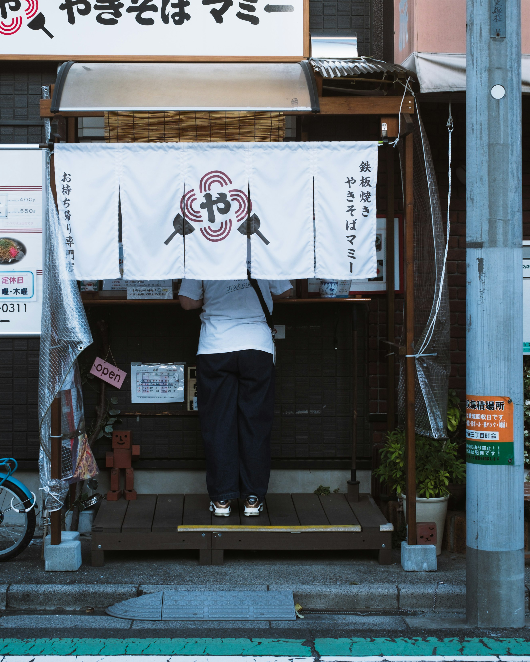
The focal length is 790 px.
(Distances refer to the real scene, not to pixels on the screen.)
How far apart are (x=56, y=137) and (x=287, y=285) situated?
213 cm

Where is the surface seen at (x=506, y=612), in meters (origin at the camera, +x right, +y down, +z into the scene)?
(1.51, 1.76, 4.93)

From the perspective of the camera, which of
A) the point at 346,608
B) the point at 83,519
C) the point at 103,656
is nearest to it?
the point at 103,656

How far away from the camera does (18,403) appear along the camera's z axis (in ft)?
23.3

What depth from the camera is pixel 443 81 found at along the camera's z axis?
631 centimetres

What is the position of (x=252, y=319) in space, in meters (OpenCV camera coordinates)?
(-0.10, -0.09, 6.24)

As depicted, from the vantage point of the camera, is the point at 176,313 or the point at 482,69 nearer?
the point at 482,69

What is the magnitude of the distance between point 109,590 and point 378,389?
312 cm

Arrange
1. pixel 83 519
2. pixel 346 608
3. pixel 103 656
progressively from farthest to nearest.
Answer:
pixel 83 519 > pixel 346 608 > pixel 103 656

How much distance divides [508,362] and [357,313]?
223cm

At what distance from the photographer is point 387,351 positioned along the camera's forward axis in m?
7.22

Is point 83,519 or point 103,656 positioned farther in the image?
point 83,519

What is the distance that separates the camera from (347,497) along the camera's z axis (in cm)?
693

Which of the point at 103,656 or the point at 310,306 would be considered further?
the point at 310,306

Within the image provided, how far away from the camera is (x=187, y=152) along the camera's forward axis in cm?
586

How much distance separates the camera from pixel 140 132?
6.08 metres

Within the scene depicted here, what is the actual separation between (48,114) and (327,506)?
3.78 m

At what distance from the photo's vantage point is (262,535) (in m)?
5.90

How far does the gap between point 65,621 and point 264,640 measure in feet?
4.41

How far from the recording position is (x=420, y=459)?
20.7ft

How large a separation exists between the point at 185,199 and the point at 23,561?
3.07m

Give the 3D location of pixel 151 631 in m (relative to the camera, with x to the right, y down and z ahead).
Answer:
(-0.71, 1.88, 4.84)

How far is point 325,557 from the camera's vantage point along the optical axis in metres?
6.19
